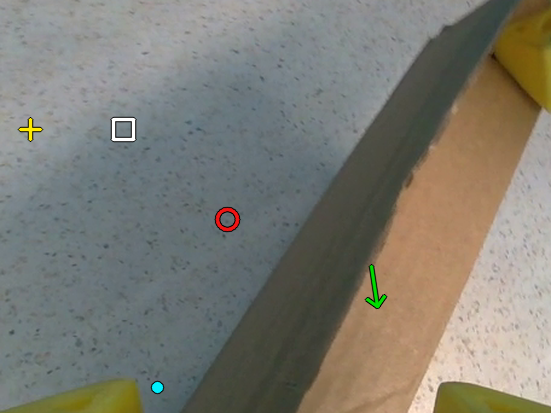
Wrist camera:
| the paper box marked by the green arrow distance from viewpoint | 147mm |
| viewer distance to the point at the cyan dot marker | 278mm |
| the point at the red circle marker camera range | 329mm |
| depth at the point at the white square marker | 342mm |
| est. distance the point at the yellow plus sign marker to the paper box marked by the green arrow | 285mm |
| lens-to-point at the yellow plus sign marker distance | 330mm |
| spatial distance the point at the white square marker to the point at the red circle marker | 100mm |
